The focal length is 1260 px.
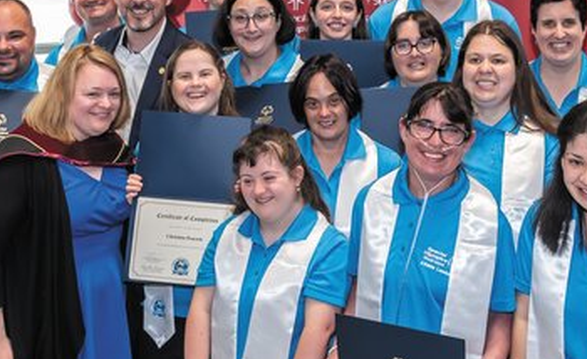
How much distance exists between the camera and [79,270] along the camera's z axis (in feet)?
12.0

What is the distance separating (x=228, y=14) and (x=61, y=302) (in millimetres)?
1170

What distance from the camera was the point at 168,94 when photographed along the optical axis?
3743 mm

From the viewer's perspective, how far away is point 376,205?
9.89 feet

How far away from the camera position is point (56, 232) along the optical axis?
3498 mm

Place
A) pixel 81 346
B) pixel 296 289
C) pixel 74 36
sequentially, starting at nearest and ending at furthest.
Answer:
pixel 296 289 → pixel 81 346 → pixel 74 36

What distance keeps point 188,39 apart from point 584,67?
128cm

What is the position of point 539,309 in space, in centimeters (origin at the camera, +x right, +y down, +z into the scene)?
(54, 29, 274)

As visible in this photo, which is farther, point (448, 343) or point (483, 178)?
point (483, 178)

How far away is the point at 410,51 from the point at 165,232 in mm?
964

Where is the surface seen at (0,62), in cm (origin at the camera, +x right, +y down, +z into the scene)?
(-92, -37, 410)

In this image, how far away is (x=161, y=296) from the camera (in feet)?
12.4

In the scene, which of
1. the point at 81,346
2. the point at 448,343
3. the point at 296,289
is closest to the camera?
the point at 448,343

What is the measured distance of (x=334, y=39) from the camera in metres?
4.39

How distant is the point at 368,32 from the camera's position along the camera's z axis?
4.84m

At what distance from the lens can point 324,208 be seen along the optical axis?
10.4 ft

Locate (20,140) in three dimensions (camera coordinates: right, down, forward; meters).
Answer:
(-0.73, -0.11, 3.48)

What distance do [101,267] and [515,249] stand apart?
1256 millimetres

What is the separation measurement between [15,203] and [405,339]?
1273 millimetres

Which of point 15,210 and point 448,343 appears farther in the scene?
point 15,210

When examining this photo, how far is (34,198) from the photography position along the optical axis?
3.45 meters

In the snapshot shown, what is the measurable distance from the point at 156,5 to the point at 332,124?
43.3 inches

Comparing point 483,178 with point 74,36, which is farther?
point 74,36
